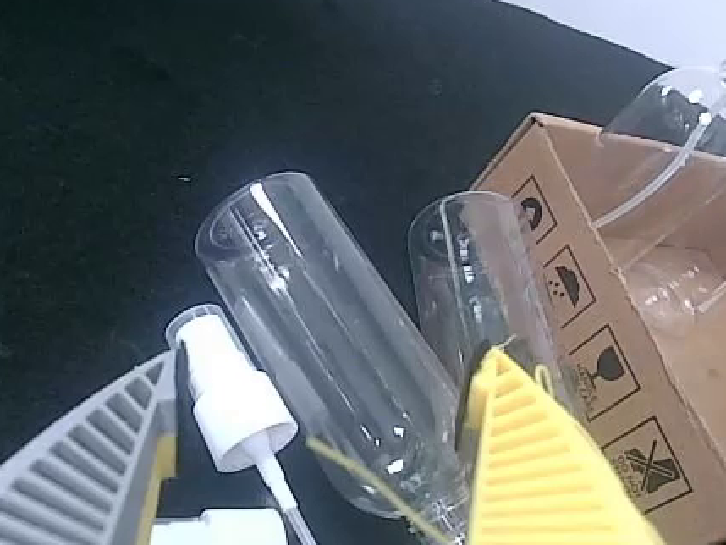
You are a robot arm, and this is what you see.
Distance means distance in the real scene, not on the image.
Input: Find the distance between pixel 407,56 and pixel 256,495. A rough figure will do. Say it as you would aloud.
Output: two hundred thirty-three millimetres
Input: Estimate the distance that separates pixel 361,202 and pixel 659,31. A rough figure will do. Say it as you would aloud.
Output: nine hundred twenty-six millimetres
Input: Work out whether pixel 256,495 or pixel 41,523 is the more distant one.
Output: pixel 256,495
Input: please estimate depth for pixel 159,253
A rough figure will do. Say it as you would aloud.
Output: two hundred twenty-seven millimetres
Input: Tell me the distance from the viewpoint to pixel 407,56. A rough figure will do. Say it as you would aloud.
Output: three hundred sixty-two millimetres
Input: Which one is closer up, pixel 659,31 or pixel 396,187?
Output: pixel 396,187
